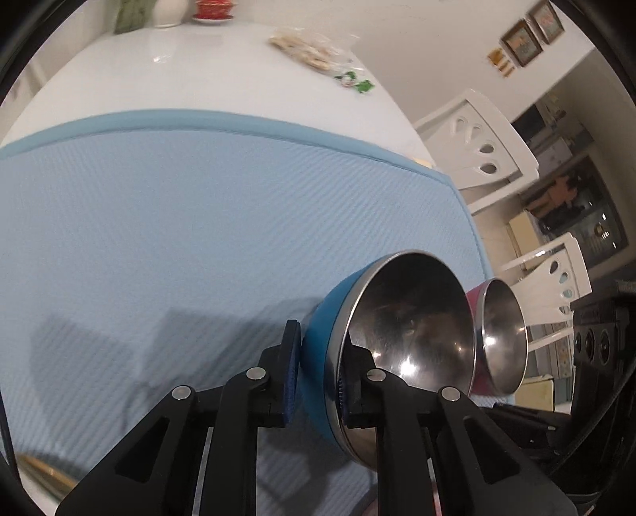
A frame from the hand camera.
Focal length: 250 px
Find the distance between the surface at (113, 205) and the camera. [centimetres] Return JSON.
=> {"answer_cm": 13.6}
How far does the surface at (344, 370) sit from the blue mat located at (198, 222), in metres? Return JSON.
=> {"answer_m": 0.145}
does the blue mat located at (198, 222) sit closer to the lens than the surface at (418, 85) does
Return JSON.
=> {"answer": true}
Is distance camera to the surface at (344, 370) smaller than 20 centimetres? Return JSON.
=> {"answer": true}
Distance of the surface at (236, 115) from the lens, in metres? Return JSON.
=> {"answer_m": 0.216}
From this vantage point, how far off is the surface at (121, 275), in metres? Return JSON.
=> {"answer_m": 0.127}
